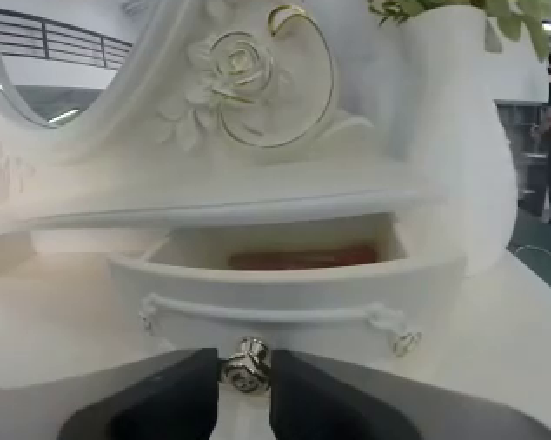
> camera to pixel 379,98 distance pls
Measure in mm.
~238 millimetres.
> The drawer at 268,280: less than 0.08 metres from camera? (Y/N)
N.
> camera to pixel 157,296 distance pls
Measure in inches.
~4.5 inches.
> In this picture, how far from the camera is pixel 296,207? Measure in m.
~0.131 metres.
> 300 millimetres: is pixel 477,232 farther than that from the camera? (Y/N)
N.
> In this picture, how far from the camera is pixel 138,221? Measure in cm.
~15.7 centimetres.
